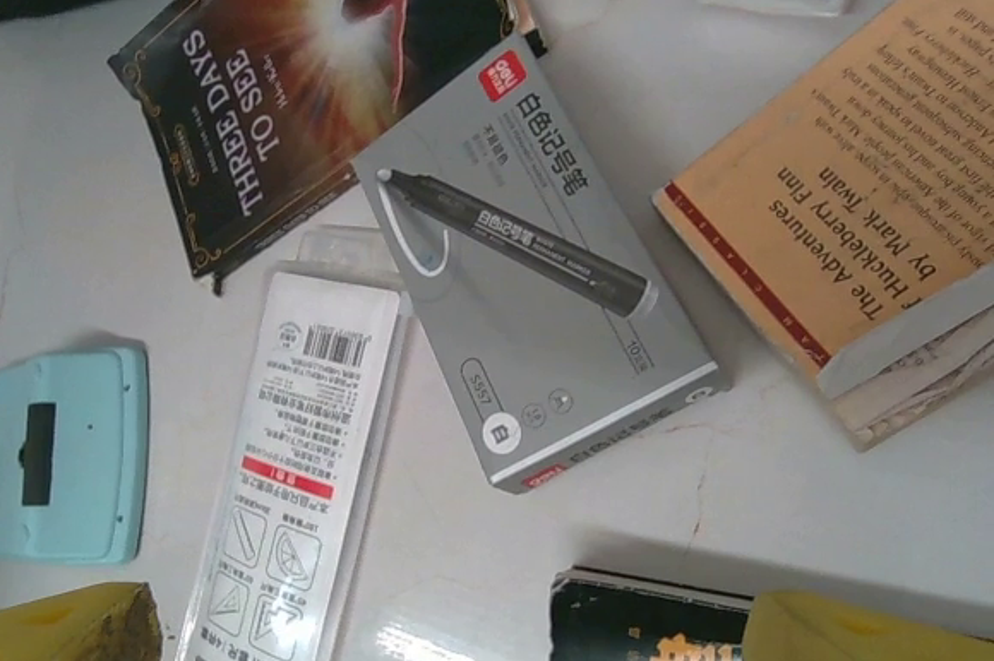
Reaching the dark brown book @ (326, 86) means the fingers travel 0.060 m left, 0.054 m up and 0.281 m forward.
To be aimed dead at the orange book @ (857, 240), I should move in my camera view up.
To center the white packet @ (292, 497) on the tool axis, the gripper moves 0.071 m left and 0.113 m down.
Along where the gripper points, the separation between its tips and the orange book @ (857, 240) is 0.126 m.
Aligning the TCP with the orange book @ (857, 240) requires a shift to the right.
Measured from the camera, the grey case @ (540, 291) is 0.230 m away.
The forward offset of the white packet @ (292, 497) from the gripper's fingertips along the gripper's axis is 0.178 m.
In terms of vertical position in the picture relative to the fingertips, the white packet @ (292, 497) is further up.
